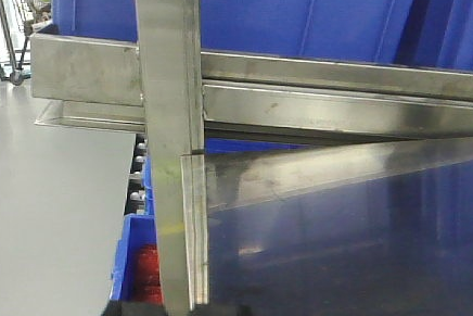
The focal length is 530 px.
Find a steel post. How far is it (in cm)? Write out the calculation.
Pixel: (169, 128)
Opposite edges: (152, 168), (203, 164)
Size in pixels = √((203 − 152)² + (168 − 164)²) = 51 px
Physical size ≈ 5.6 cm
Distance = focal length × physical size / size in pixels = 530 × 5.6 / 51 = 58.2 cm
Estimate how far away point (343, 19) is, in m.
0.659
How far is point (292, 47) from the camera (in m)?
0.676
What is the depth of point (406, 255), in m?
0.386
